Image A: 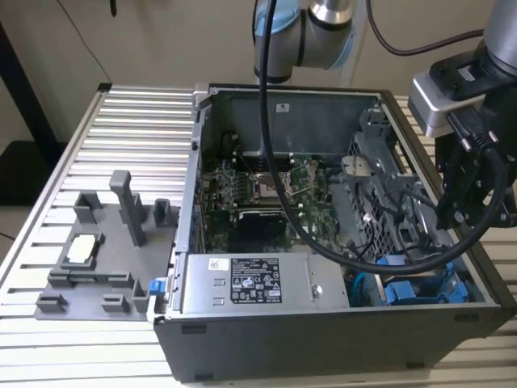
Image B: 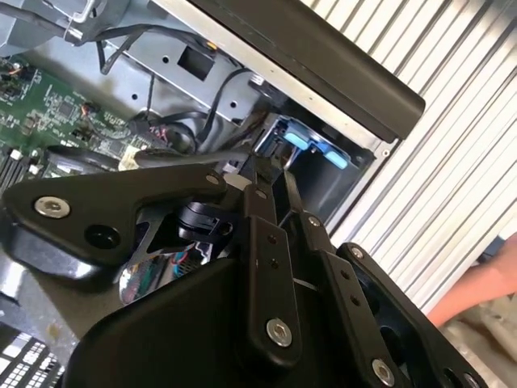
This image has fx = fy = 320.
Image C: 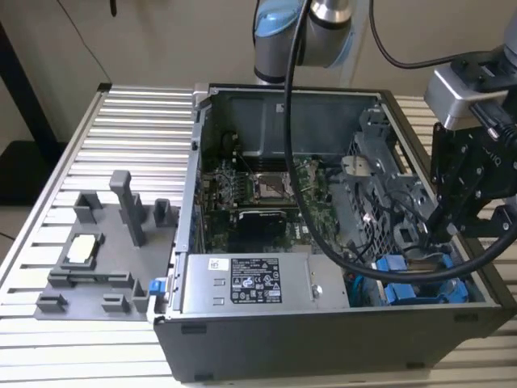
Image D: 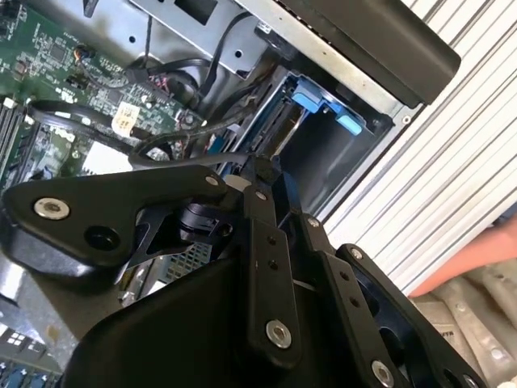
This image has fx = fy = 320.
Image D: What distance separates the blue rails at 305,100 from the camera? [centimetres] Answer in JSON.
{"result_cm": 18.2}
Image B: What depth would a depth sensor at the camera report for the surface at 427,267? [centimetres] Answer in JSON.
{"result_cm": 43.5}
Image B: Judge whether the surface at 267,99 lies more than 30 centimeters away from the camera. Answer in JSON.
{"result": false}
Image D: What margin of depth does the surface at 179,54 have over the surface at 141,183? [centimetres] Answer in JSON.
{"result_cm": 21.8}
